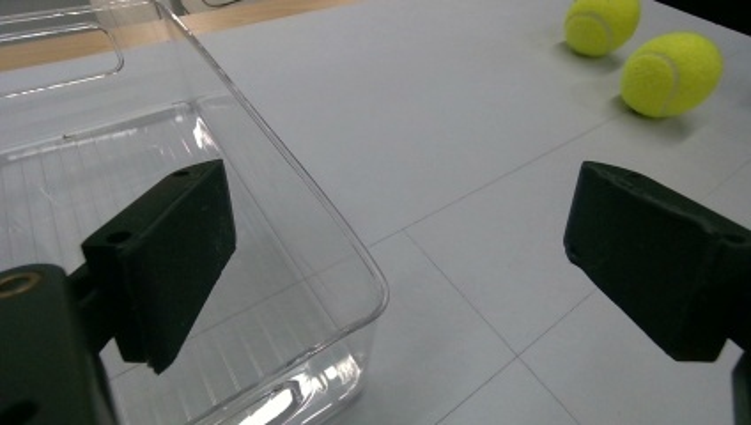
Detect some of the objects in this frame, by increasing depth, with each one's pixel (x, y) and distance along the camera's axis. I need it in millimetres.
clear plastic container: [98, 107], 272 mm
yellow tennis ball: [670, 75], 294 mm
yellow tennis ball: [592, 27], 370 mm

